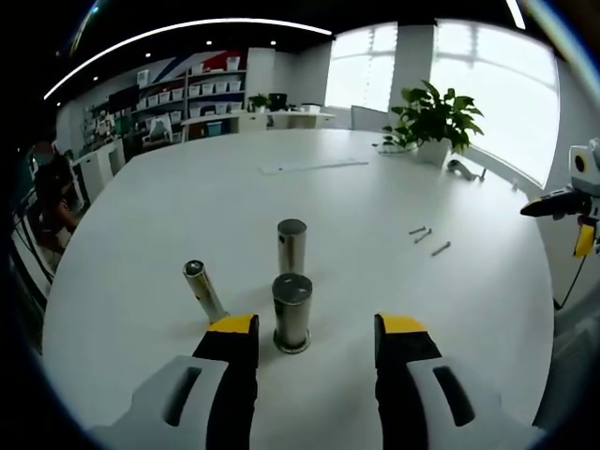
lens-to-potted plant located at 432,117 distance (m): 0.595
the surface at 341,65 / the potted plant located at 432,117 distance (m): 3.738
distance between the surface at 315,197 and the surface at 166,191 (m): 0.283
the surface at 299,111 distance from lens (m): 3.243
depth at the surface at 166,191 (m): 0.295
the surface at 169,344 camera distance (m): 0.102
the surface at 315,197 camera distance (m): 0.311
